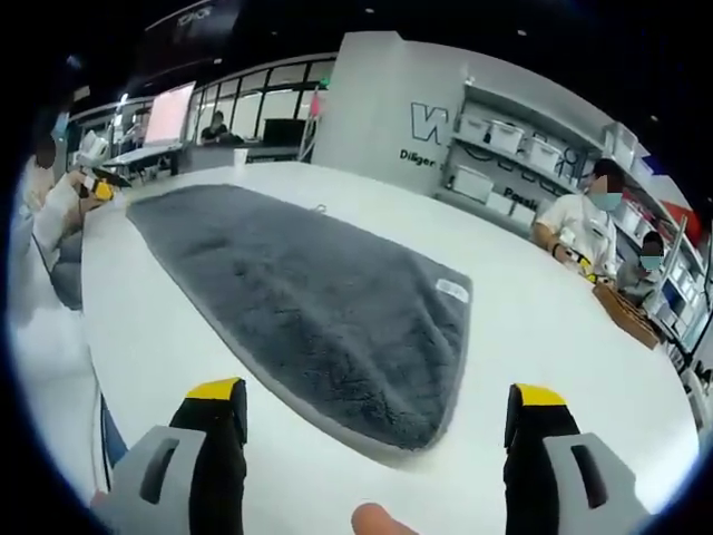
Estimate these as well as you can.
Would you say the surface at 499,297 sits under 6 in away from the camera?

no

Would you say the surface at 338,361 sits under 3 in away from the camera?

no

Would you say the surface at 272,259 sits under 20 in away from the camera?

yes

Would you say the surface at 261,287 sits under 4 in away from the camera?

no

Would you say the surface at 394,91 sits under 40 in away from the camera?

no

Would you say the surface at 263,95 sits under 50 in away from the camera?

no

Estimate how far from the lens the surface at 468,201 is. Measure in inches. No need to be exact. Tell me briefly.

The distance between the lens and the surface at 468,201 is 78 in.

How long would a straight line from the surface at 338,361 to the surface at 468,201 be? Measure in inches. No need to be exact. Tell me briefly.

The distance of the surface at 338,361 from the surface at 468,201 is about 86 in.

